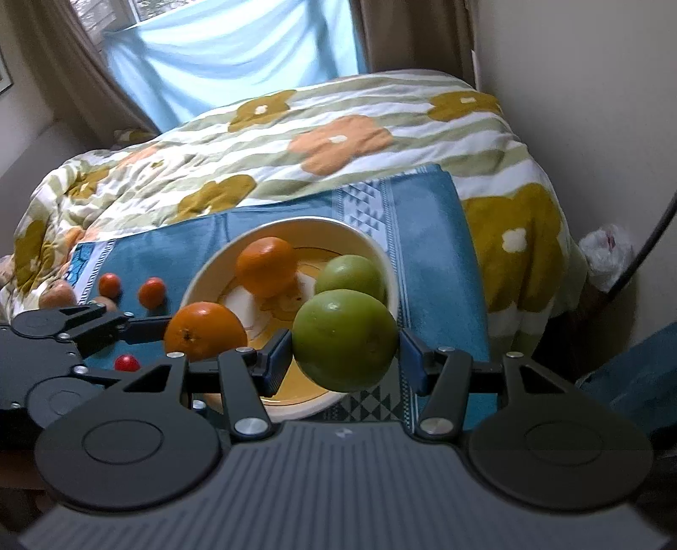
Q: Based on this photo, what's the distance between the green apple seen at 343,340 and pixel 339,213? I need it in centimeters. Reply in plain English.
A: Just about 25.7 cm.
Q: Looking at this photo, what's the depth of the green apple seen at 343,340? I need it in centimeters. Reply in plain English.
A: About 12.2 cm from the camera.
Q: Checking: how far is pixel 477,202 from my camera right now? I need it in centimeters. Reply in plain English.
A: Somewhere near 56.8 cm.
Q: Calculate the distance from pixel 590,312 to pixel 592,168. I need it in centimeters. Reply in plain English.
A: Looks like 35.8 cm.
Q: From where this photo was taken, how far away is pixel 83,369? I need it in centimeters. Reply in plain English.
A: The depth is 11.2 cm.
Q: What's the camera depth reading for pixel 339,213? I need it in centimeters. Reply in plain English.
A: Roughly 36.3 cm.
Q: Depth estimate for pixel 592,168, please. I need it in centimeters. Reply in plain English.
A: That's 58.4 cm.
